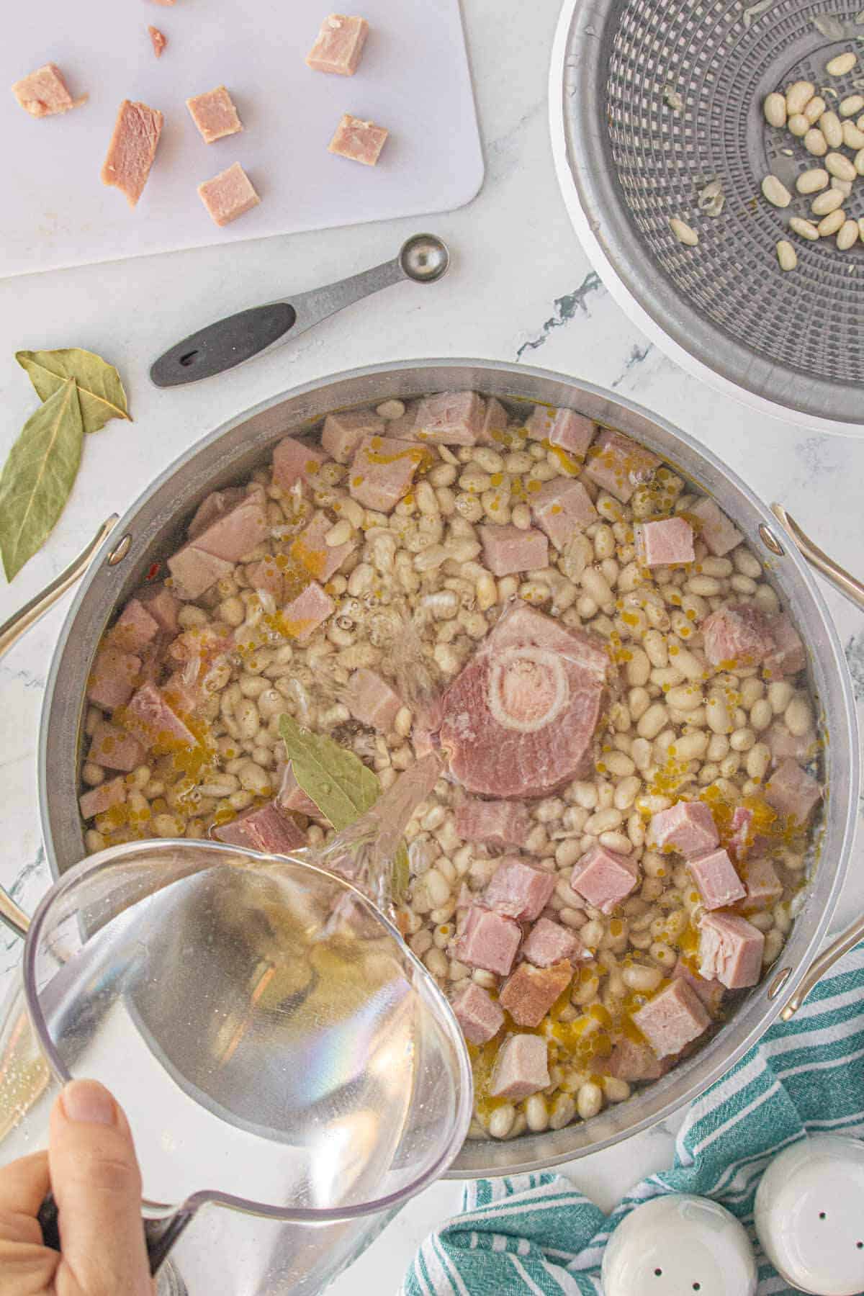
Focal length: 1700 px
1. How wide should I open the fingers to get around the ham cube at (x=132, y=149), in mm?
16 mm, roughly.
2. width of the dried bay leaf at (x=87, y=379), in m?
Maybe 0.024 m.
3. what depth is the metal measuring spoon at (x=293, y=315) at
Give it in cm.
58.4 cm from the camera.
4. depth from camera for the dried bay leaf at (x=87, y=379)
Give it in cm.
Close to 59.7 cm.
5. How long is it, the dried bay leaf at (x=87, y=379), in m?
Around 0.045 m, longest side.
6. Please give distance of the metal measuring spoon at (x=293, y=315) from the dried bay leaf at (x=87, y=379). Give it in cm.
roughly 7.7 cm
